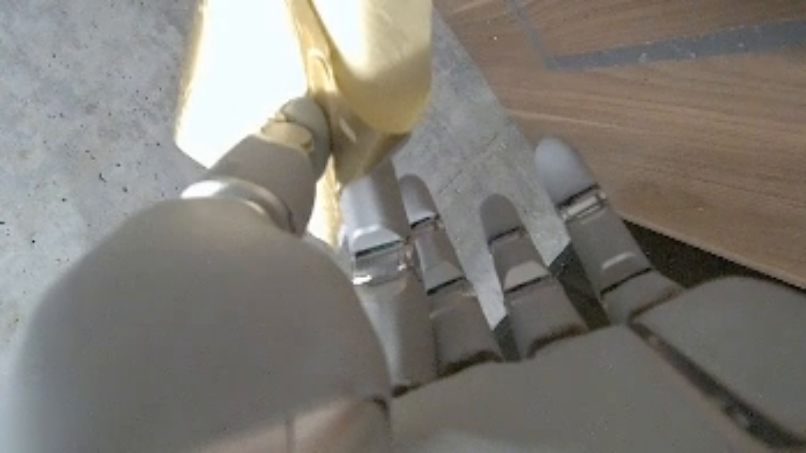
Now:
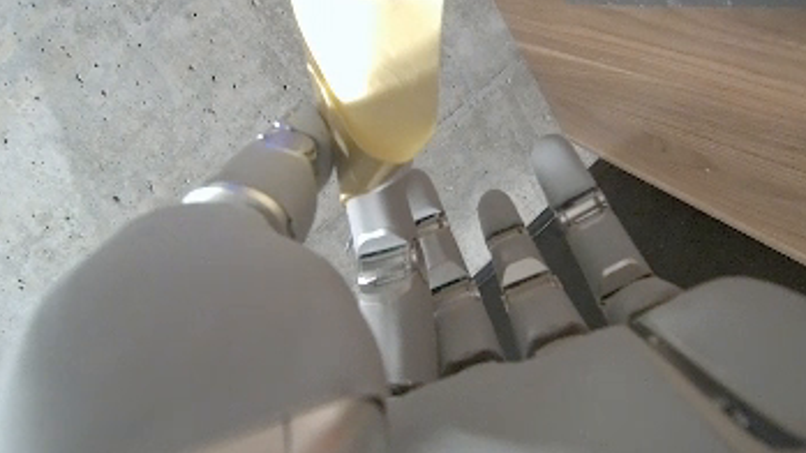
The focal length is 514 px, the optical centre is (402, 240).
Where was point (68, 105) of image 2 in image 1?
[92, 203]
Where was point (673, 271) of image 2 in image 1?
hidden
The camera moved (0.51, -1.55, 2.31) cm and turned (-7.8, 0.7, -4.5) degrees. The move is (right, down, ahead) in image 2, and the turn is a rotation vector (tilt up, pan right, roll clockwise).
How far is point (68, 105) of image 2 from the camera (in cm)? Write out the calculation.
In image 1: (92, 203)
Lens distortion: small, but non-square pixels can throw off triangulation
Depth ≈ 68.7 cm
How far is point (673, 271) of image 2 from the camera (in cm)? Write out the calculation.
In image 1: hidden, so can't triangulate
Depth ≈ 58.5 cm
